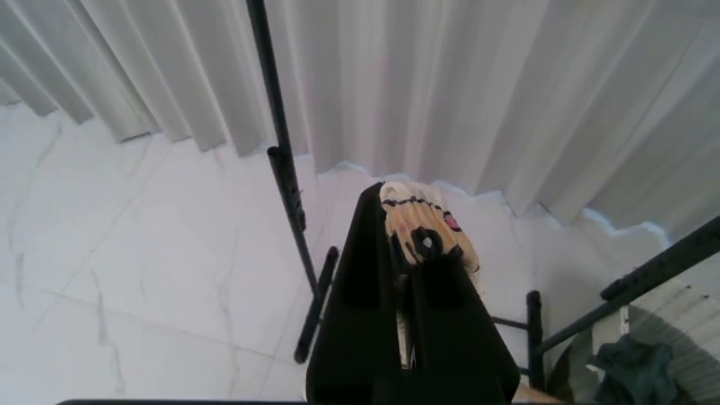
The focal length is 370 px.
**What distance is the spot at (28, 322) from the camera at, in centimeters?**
118.6

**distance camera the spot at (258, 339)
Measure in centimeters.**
117.2

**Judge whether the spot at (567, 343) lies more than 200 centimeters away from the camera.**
No

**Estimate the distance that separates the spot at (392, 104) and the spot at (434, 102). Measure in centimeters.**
15.0

